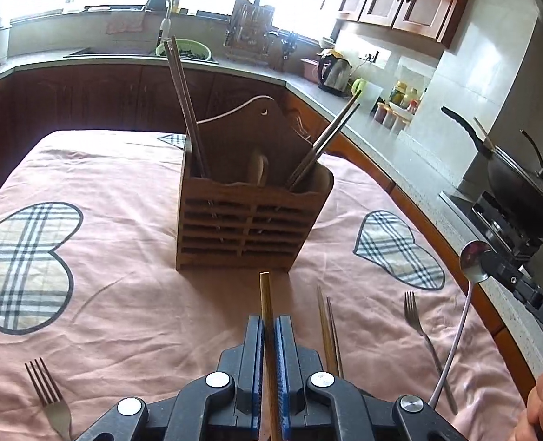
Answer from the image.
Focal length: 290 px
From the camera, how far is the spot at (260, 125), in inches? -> 11.6
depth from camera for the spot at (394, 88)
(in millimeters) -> 1307
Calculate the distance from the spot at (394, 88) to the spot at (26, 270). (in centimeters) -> 160.5
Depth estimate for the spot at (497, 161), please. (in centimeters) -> 57.9
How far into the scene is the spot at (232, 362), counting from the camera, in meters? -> 0.081
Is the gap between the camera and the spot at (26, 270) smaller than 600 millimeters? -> yes
